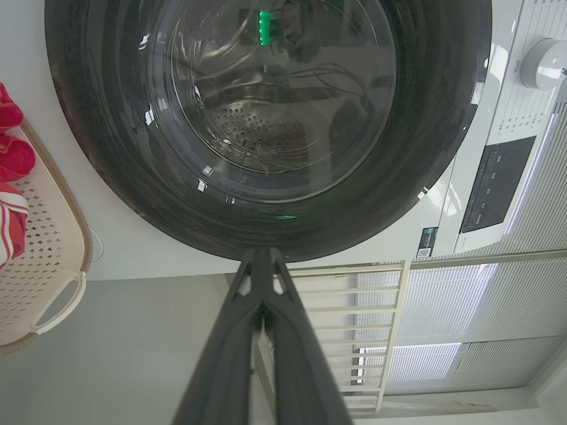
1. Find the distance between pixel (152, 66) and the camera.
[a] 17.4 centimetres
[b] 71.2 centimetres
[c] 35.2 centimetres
[c]
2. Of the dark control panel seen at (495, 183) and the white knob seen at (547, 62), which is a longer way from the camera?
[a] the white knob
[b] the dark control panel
[b]
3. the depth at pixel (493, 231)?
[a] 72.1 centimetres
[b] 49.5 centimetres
[b]
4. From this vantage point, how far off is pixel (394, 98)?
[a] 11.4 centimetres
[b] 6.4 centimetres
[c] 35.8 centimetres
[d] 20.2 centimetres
[c]
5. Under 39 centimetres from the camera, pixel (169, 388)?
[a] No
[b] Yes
[a]
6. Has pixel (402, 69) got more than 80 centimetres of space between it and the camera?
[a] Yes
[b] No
[b]
